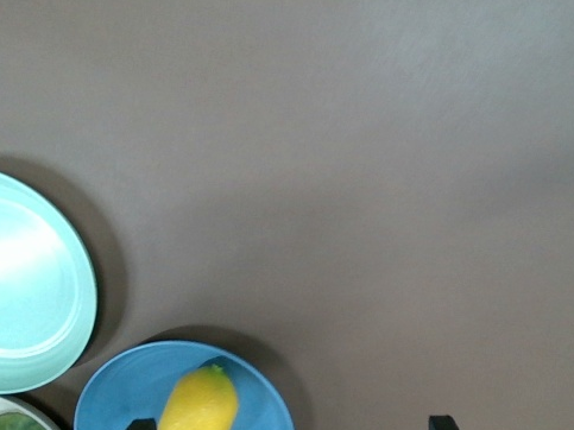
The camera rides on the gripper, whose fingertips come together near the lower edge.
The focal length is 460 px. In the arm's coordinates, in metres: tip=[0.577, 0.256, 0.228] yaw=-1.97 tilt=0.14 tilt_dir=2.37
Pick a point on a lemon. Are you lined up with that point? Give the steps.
Lemon: pixel (199, 415)
Where the gripper would land: (323, 258)
Error right in the picture ~ -0.100 m
Error up in the picture ~ -0.116 m
Picture right, in the arm's axes = (cos(yaw), sin(yaw)) = (cos(-1.97), sin(-1.97)) = (-0.389, -0.921)
Picture up, in the arm's axes = (-sin(yaw), cos(yaw)) = (0.921, -0.389)
Move = error right * picture right + error up * picture up = -0.100 * (-0.389, -0.921) + (-0.116) * (0.921, -0.389) = (-0.068, 0.137) m
Goal = tip + move = (0.577, 0.256) + (-0.068, 0.137) = (0.509, 0.393) m
Distance to move = sqrt((-0.068)**2 + 0.137**2) = 0.153 m
Lined up (within 0.02 m)? 0.153 >= 0.02, so no
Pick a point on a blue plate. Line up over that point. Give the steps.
Blue plate: pixel (19, 290)
Where the gripper would land: (323, 258)
Error right in the picture ~ -0.263 m
Error up in the picture ~ -0.025 m
Picture right, in the arm's axes = (cos(yaw), sin(yaw)) = (cos(-1.97), sin(-1.97)) = (-0.389, -0.921)
Picture up, in the arm's axes = (-sin(yaw), cos(yaw)) = (0.921, -0.389)
Move = error right * picture right + error up * picture up = -0.263 * (-0.389, -0.921) + (-0.025) * (0.921, -0.389) = (0.079, 0.252) m
Goal = tip + move = (0.577, 0.256) + (0.079, 0.252) = (0.656, 0.508) m
Distance to move = sqrt(0.079**2 + 0.252**2) = 0.264 m
Already lined up (within 0.02 m)? 0.264 >= 0.02, so no
